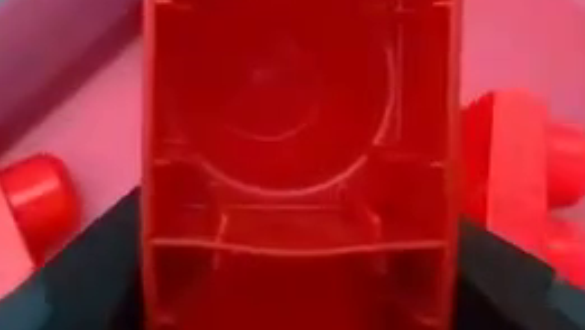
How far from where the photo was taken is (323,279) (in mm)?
83

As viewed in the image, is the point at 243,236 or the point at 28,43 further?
the point at 28,43

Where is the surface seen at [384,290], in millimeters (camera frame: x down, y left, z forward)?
(14, -10, 84)

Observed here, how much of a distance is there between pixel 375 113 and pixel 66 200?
0.492 feet

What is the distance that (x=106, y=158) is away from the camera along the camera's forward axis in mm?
239

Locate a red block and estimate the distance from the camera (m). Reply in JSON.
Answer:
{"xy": [301, 142], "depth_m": 0.088}

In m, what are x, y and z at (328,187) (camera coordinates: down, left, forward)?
(0.003, -0.004, 0.088)

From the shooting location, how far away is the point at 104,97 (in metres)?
0.242

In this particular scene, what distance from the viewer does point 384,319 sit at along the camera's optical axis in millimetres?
85

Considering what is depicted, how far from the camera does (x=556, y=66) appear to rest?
270 mm

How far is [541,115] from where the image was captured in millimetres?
228

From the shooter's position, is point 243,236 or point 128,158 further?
point 128,158

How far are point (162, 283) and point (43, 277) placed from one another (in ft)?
0.041

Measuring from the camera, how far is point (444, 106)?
3.01 inches

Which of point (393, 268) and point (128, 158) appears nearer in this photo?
point (393, 268)

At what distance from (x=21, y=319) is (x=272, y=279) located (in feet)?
0.093

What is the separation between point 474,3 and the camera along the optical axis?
0.896 feet
